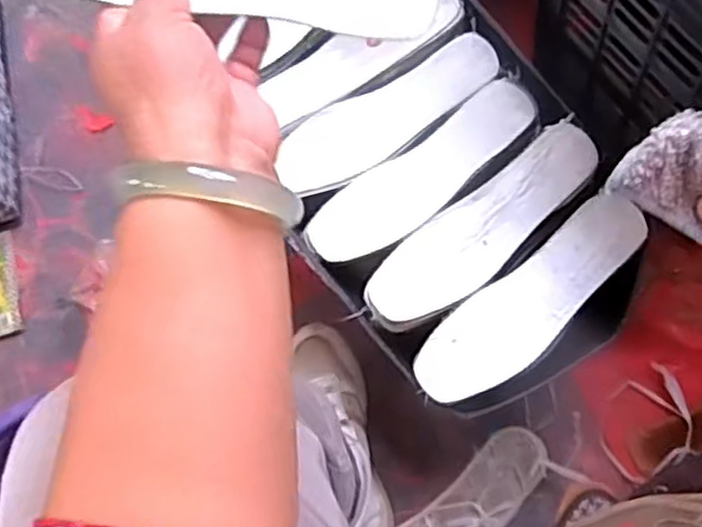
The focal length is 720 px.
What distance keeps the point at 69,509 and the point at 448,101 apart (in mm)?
496

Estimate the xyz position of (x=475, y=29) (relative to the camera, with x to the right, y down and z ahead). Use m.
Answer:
(0.126, -0.229, 0.678)

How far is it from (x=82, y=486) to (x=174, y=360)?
52mm

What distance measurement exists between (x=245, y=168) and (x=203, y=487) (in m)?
0.126

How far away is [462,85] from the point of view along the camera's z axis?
671 millimetres

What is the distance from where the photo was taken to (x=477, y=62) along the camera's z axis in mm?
670

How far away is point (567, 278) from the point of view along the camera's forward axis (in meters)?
0.598

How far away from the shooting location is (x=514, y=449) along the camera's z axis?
2.435 feet

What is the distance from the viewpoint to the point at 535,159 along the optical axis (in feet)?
2.018

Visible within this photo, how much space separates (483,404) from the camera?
60.6cm

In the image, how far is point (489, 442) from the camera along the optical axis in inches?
29.47

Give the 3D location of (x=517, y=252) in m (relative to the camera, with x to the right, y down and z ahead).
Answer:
(0.150, -0.010, 0.609)

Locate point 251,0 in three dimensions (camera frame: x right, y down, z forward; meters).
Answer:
(-0.044, -0.130, 0.363)

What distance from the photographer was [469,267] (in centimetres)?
61.4

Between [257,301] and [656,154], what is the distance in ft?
0.574

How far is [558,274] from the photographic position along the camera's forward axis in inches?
23.69
